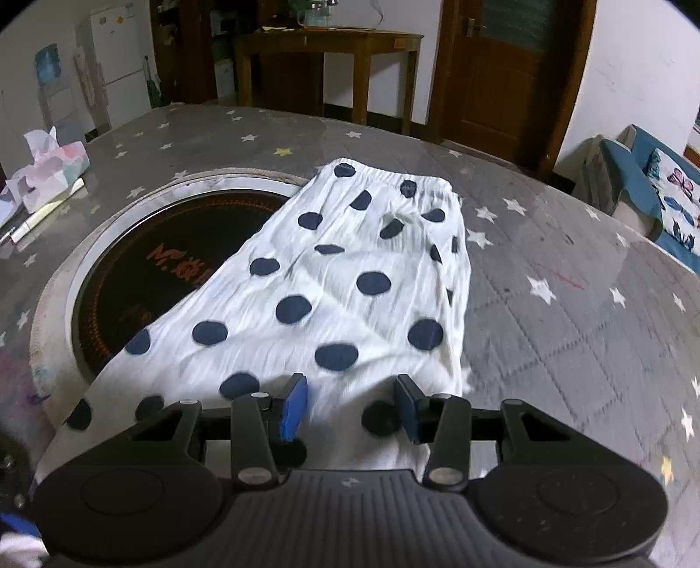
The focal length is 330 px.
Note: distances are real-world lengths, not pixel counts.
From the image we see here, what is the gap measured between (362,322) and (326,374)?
4.1 centimetres

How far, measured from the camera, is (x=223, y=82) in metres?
2.707

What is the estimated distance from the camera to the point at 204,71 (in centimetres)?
242.8

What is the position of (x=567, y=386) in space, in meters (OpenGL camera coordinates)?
(0.147, -0.056, -0.176)

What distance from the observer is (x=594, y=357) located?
189mm

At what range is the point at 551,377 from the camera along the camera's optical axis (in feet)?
0.594

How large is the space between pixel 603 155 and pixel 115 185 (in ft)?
5.785

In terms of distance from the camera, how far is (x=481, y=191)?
322 millimetres

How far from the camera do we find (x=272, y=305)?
0.663ft

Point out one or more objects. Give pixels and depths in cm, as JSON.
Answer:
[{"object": "quilted star-print table cover", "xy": [569, 284], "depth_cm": 23.6}]

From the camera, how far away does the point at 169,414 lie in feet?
0.265

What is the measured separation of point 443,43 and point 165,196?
193.8 centimetres

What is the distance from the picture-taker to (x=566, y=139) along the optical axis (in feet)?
4.596

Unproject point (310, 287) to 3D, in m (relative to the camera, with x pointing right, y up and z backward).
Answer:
(-0.024, 0.010, -0.206)

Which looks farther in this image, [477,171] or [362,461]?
[477,171]

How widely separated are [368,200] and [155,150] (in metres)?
0.367

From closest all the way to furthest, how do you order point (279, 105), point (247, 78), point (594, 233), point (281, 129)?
point (594, 233) → point (281, 129) → point (247, 78) → point (279, 105)

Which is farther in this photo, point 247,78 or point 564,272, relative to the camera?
point 247,78
